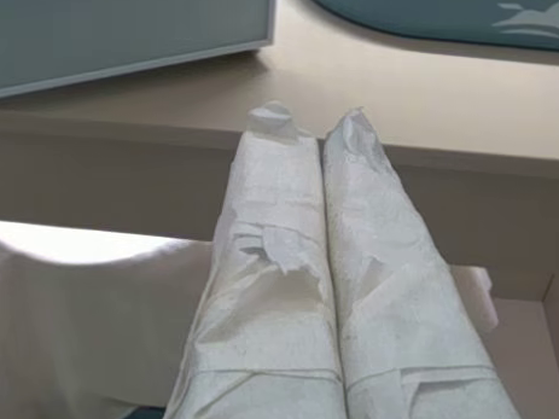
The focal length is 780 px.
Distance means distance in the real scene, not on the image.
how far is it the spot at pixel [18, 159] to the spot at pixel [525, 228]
about 33.1 centimeters
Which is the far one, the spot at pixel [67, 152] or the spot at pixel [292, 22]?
the spot at pixel [292, 22]
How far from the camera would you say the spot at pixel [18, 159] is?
about 49.9 centimeters
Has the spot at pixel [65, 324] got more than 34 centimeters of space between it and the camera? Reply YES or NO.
YES
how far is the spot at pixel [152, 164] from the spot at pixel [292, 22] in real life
about 16.0 centimeters
